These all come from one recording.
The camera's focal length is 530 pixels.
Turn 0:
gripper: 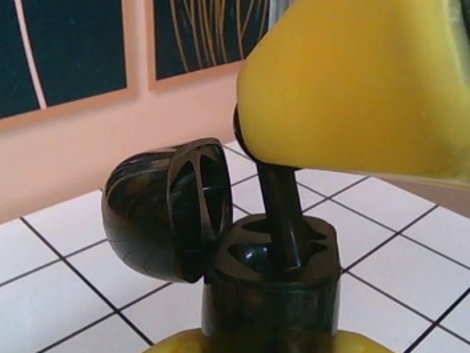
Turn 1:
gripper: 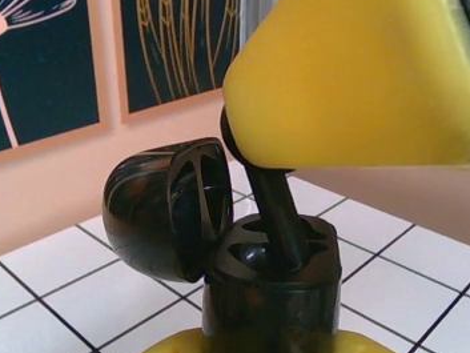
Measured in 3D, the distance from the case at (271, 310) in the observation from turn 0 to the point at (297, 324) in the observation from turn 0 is 0.005 meters.
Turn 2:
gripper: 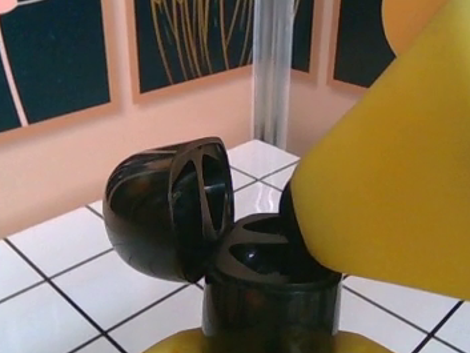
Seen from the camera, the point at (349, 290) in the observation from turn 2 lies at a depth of 0.503 meters.
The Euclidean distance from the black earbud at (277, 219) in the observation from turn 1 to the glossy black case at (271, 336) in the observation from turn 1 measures 0.016 meters.
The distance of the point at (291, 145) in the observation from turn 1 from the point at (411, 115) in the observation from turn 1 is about 0.019 meters.
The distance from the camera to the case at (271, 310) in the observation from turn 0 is 0.078 meters.
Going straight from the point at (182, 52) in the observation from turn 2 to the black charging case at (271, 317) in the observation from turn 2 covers 0.652 meters.
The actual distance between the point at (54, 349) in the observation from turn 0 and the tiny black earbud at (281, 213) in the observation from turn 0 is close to 0.399 meters.
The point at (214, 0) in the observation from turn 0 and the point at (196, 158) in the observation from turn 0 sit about 0.642 meters from each other.
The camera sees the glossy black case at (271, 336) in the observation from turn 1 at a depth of 0.070 meters.
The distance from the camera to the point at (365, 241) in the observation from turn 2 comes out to 0.065 meters.
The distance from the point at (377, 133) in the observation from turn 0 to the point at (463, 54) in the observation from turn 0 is 0.013 meters.
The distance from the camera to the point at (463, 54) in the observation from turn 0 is 0.050 meters.
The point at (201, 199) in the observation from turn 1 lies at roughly 0.082 meters from the camera.
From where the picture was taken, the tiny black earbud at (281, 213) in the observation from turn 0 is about 0.082 meters away.
